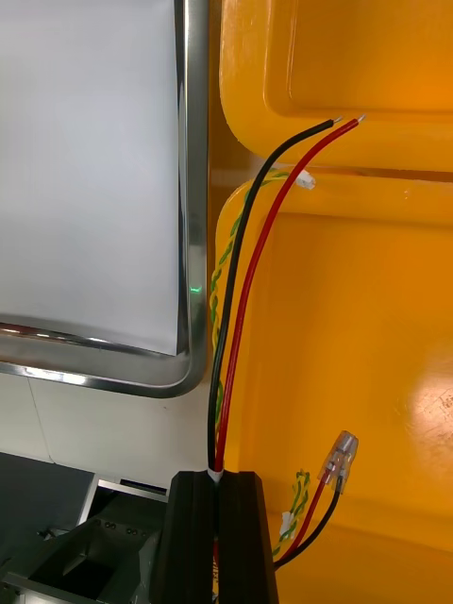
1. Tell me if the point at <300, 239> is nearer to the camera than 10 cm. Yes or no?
No.
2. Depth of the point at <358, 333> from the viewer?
22.8 cm.
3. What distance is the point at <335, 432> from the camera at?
26.4 cm.
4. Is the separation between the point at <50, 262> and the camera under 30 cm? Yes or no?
Yes.
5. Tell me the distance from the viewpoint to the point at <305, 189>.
13.7 cm.
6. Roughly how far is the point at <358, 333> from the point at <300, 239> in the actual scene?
6.9 cm.
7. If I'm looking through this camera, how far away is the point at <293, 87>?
17.8 cm.
